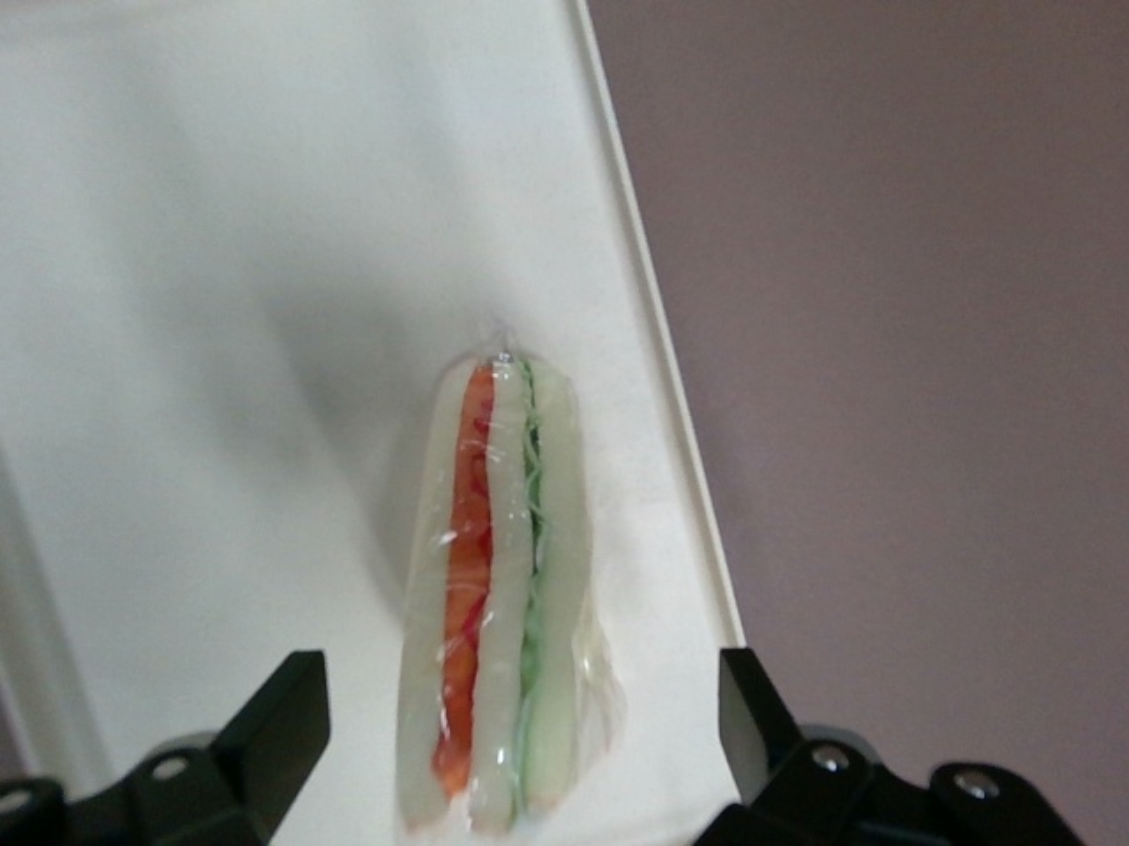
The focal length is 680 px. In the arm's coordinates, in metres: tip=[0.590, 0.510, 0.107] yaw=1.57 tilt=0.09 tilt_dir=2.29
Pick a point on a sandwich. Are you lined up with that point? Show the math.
Sandwich: pixel (494, 600)
Spot straight below the gripper: (529, 599)
Offset right in the image ~ -0.010 m
Offset up in the image ~ 0.000 m
Image right, in the arm's axes = (cos(yaw), sin(yaw)) = (cos(1.57), sin(1.57)) = (0.001, 1.000)
Image up, in the arm's axes = (-sin(yaw), cos(yaw)) = (-1.000, 0.001)
Move = offset right * image right + offset up * image up = -0.010 * (0.001, 1.000) + 0.000 * (-1.000, 0.001) = (0.000, -0.010) m
New position = tip + move = (0.590, 0.510) + (0.000, -0.010) = (0.590, 0.500) m
Distance to move = sqrt(0.000**2 + (-0.010)**2) = 0.010 m
Lined up (within 0.02 m)? 0.010 < 0.02, so yes
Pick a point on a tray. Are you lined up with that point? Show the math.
Tray: pixel (212, 353)
Spot straight below the gripper: (529, 599)
Offset right in the image ~ -0.116 m
Offset up in the image ~ 0.075 m
Image right, in the arm's axes = (cos(yaw), sin(yaw)) = (cos(1.57), sin(1.57)) = (0.001, 1.000)
Image up, in the arm's axes = (-sin(yaw), cos(yaw)) = (-1.000, 0.001)
Move = offset right * image right + offset up * image up = -0.116 * (0.001, 1.000) + 0.075 * (-1.000, 0.001) = (-0.075, -0.116) m
New position = tip + move = (0.590, 0.510) + (-0.075, -0.116) = (0.515, 0.394) m
Distance to move = sqrt((-0.075)**2 + (-0.116)**2) = 0.138 m
Lined up (within 0.02 m)? 0.138 >= 0.02, so no
